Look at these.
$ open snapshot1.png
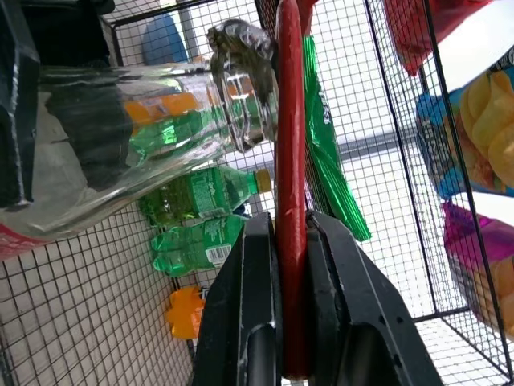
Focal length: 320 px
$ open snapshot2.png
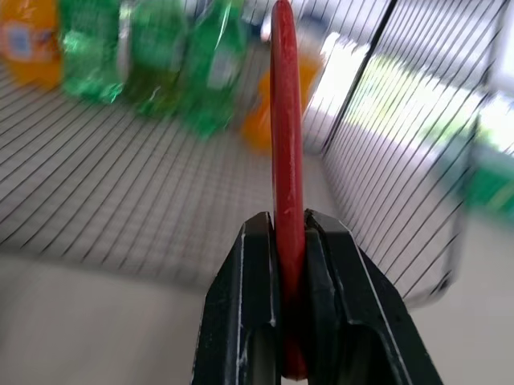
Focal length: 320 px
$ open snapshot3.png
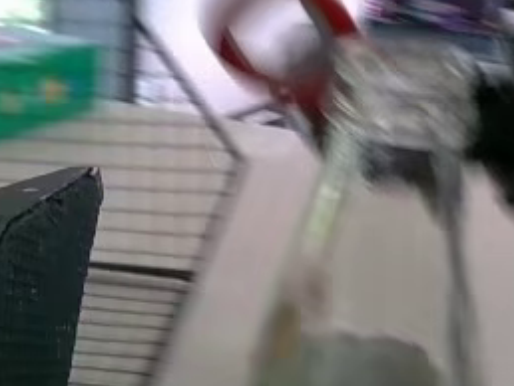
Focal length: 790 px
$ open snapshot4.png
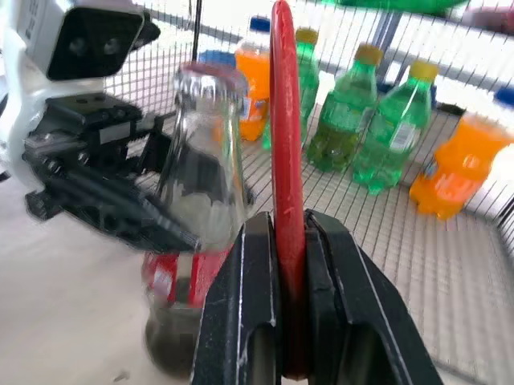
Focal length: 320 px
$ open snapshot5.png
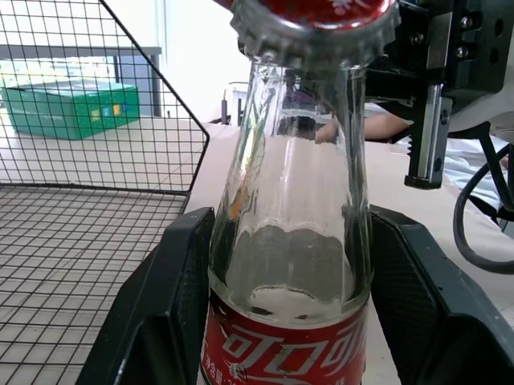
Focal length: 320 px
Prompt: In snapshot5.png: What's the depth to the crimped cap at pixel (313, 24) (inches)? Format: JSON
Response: {"value_in": 2.4}

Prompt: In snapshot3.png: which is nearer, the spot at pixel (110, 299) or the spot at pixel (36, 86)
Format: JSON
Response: {"value": "spot at pixel (110, 299)"}

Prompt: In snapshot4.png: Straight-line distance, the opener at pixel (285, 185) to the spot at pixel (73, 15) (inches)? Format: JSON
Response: {"value_in": 4.8}

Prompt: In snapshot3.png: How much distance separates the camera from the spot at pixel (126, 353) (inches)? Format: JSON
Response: {"value_in": 13.4}

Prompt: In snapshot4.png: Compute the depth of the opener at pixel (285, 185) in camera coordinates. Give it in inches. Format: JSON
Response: {"value_in": 2.7}

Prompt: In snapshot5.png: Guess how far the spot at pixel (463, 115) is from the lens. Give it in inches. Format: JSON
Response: {"value_in": 5.8}

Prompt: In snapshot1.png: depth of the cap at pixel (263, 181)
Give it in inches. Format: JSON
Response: {"value_in": 15.4}

